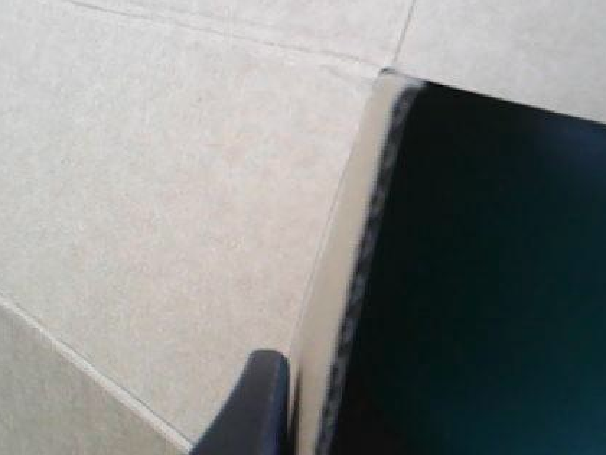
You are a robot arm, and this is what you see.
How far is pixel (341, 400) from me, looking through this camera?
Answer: I'd estimate 99 mm.
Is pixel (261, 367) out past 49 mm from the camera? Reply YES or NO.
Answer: YES
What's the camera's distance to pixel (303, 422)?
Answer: It's 105 mm away.
